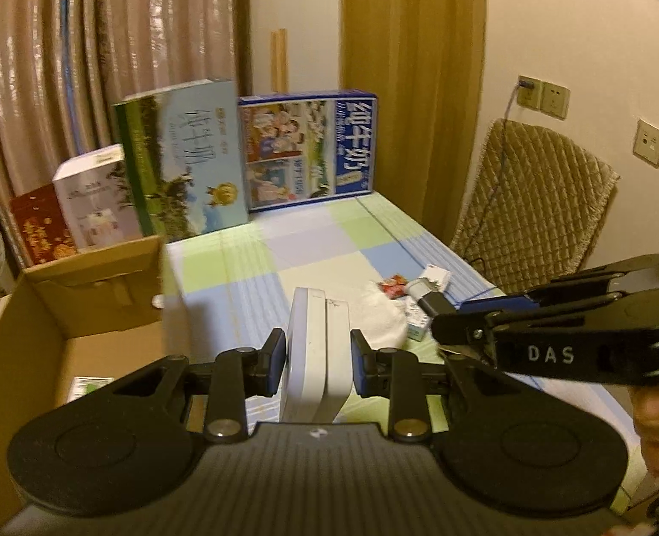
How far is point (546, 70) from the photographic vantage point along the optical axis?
0.586m

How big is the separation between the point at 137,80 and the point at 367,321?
4.473 ft

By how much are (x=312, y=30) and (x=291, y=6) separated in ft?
0.564

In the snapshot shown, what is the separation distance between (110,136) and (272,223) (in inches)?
42.19

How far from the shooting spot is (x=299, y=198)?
25.52 inches

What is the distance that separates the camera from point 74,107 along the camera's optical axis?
0.873 metres

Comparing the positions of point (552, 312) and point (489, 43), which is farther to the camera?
point (489, 43)

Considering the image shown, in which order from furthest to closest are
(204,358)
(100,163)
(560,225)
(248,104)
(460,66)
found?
(460,66), (560,225), (248,104), (100,163), (204,358)

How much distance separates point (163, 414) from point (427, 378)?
0.248ft

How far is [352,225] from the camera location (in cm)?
59.9

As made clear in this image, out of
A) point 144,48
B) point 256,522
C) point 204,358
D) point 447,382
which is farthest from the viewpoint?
point 144,48

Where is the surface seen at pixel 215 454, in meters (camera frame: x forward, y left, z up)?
(0.051, 0.022, -0.036)

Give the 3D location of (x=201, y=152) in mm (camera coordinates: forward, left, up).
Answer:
(474, 211, 191)

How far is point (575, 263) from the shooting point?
2.066 ft

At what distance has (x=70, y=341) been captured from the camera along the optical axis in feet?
1.097

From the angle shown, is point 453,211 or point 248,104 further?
point 453,211

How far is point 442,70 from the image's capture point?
71.7 centimetres

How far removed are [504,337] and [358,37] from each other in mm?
714

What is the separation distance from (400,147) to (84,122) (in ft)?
4.084

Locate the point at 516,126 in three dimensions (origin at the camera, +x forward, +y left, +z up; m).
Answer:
(0.710, -0.521, 0.385)

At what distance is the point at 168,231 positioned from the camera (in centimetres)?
52.3

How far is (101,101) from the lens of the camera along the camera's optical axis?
943mm
